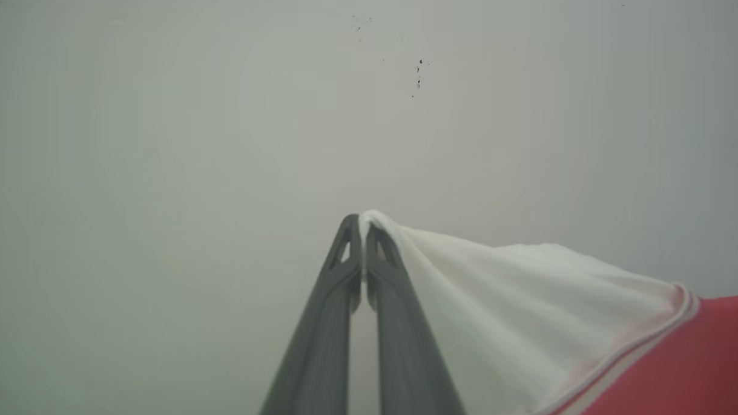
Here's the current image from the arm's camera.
estimated 3D distance, the spot at [182, 15] to the spot at [625, 111] (centimeters): 75
the spot at [156, 121] distance from lens (centimeters): 43
depth at the spot at [625, 111] (centimeters): 53
